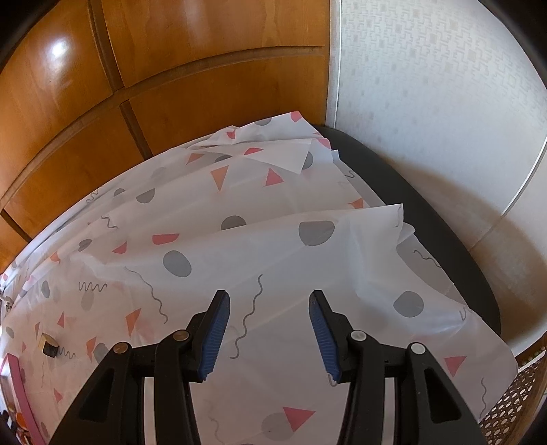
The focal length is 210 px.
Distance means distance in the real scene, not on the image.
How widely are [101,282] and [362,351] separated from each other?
30.7 centimetres

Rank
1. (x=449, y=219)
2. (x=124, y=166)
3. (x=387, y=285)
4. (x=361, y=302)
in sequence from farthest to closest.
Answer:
(x=124, y=166) → (x=449, y=219) → (x=361, y=302) → (x=387, y=285)

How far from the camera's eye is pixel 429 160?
0.243 metres

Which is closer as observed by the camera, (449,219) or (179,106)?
(449,219)

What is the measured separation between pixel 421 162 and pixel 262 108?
0.303m

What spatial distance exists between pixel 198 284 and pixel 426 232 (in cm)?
29.2

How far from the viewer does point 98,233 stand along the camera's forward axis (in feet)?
0.766

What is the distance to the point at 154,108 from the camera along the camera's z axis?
25.8cm

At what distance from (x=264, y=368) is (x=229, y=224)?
16.5 centimetres

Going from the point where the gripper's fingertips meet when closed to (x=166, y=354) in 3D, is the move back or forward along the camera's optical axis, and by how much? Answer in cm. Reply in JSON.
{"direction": "back", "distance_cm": 6.7}

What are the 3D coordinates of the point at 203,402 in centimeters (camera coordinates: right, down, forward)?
(-6.0, 15.0, 14.4)

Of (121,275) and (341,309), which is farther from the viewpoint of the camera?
(121,275)

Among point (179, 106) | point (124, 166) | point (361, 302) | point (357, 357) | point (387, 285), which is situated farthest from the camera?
point (124, 166)

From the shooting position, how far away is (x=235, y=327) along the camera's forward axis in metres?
0.182

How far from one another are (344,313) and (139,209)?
0.903 ft

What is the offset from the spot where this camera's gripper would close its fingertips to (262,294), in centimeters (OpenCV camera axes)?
(-0.7, 1.6, 6.5)

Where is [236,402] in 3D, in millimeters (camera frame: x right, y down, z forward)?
(-29, 146, 144)

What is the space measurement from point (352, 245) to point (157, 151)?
351mm

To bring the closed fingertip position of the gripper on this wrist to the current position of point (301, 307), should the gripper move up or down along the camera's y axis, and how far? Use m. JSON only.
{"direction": "down", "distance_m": 0.028}

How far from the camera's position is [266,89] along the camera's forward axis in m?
0.321

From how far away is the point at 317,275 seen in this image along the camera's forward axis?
18.9 cm

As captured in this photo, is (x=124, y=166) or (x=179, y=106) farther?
(x=124, y=166)

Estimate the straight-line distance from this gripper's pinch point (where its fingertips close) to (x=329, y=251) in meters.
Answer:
0.075

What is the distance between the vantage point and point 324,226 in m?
0.173

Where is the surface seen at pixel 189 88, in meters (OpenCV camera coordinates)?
(-0.130, -0.245, 0.262)

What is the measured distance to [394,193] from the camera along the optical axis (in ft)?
0.890

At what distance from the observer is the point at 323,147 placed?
29.0 centimetres
